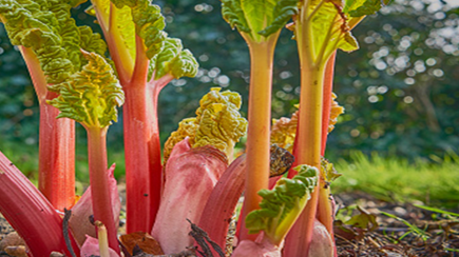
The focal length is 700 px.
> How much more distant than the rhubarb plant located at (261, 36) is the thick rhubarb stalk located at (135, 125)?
8.5 centimetres
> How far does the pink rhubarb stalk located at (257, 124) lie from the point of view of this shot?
50.3 centimetres
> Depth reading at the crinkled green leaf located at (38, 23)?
56.7 centimetres
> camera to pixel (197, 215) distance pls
56.5 centimetres
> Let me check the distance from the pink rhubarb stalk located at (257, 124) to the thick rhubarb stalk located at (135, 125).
12.1 centimetres
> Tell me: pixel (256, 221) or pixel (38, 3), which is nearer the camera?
Pixel (256, 221)
